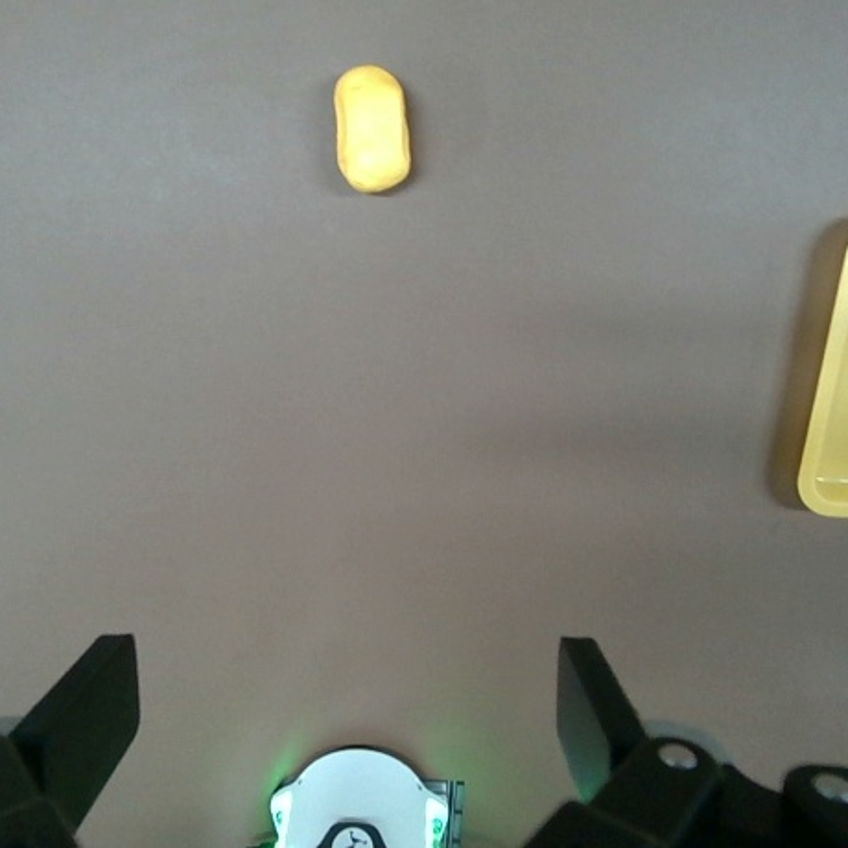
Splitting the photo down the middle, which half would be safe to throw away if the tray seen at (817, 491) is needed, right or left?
left
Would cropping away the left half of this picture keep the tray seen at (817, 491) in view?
yes
